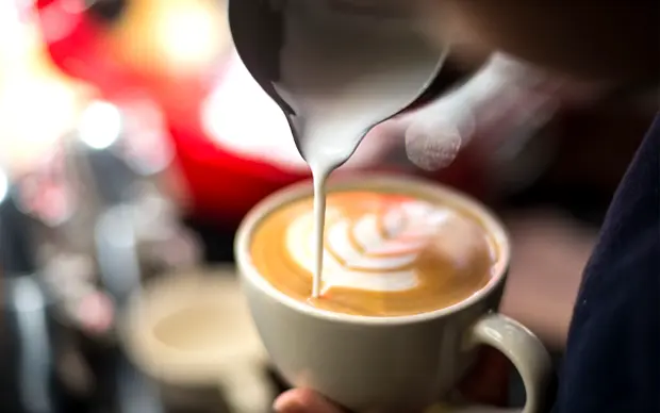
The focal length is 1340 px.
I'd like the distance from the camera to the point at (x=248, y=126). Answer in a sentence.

The depth of the point at (x=248, y=126) is 68.2 centimetres.

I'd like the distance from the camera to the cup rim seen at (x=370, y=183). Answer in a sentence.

The depth of the cup rim seen at (x=370, y=183) is 51.0 centimetres.

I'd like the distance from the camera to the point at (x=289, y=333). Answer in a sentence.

The depth of the point at (x=289, y=333) is 44.4 centimetres.

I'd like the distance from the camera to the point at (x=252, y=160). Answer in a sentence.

The depth of the point at (x=252, y=160) is 66.7 centimetres.

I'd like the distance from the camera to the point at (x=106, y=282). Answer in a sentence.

The depth of the point at (x=106, y=282) is 63.8 centimetres.

